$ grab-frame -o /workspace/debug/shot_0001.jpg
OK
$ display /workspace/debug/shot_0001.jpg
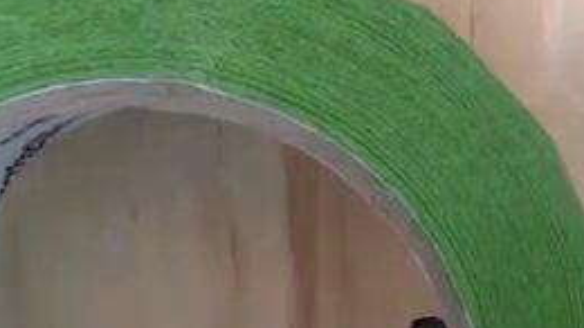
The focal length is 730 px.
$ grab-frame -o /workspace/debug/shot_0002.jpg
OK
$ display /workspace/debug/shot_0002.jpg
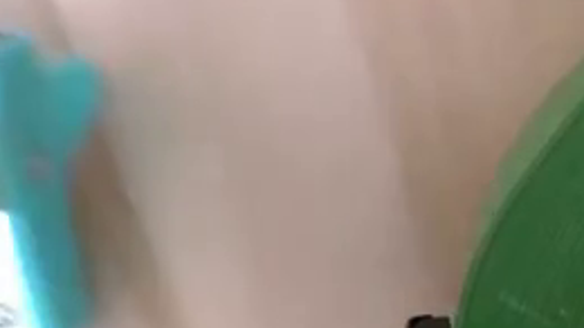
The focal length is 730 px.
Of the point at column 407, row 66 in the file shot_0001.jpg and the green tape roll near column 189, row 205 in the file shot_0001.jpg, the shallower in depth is the point at column 407, row 66 in the file shot_0001.jpg.
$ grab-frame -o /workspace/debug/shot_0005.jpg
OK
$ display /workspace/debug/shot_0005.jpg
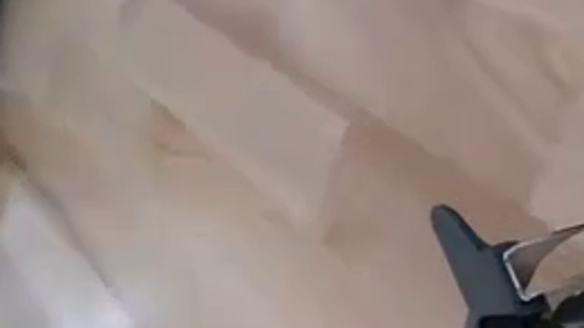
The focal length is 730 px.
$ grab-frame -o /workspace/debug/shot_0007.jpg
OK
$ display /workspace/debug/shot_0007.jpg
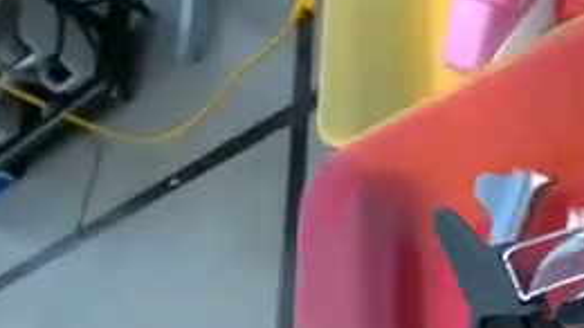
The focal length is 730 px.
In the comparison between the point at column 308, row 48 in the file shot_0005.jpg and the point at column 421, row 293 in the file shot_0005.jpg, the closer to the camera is the point at column 421, row 293 in the file shot_0005.jpg.
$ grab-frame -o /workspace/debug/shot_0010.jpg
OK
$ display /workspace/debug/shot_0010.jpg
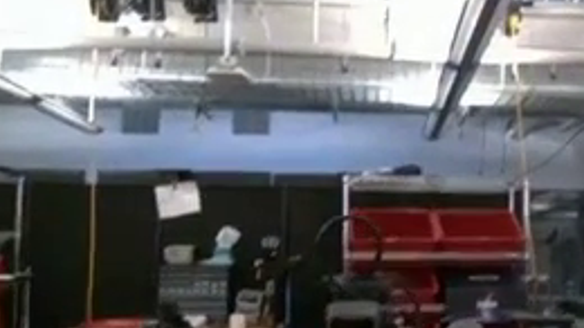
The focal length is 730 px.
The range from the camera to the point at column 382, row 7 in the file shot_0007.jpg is 357 millimetres.
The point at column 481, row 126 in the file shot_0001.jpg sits 87 millimetres from the camera.
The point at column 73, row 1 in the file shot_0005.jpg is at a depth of 449 millimetres.
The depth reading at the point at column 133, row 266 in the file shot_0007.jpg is 2388 millimetres.
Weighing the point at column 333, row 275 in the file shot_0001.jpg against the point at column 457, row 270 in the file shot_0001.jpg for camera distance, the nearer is the point at column 457, row 270 in the file shot_0001.jpg.
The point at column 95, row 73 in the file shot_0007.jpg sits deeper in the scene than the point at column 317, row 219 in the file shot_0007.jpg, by 2626 millimetres.
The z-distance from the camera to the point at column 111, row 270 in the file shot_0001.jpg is 137 millimetres.
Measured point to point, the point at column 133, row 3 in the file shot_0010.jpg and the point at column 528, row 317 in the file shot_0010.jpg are 2931 millimetres apart.
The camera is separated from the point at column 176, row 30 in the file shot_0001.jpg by 91 millimetres.
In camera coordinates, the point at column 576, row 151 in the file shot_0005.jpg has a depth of 181 millimetres.
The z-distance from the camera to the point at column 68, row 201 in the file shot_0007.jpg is 2943 millimetres.
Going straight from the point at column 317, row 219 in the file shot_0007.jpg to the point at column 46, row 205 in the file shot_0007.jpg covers 2943 millimetres.
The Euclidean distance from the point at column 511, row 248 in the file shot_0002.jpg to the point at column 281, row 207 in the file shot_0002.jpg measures 51 millimetres.
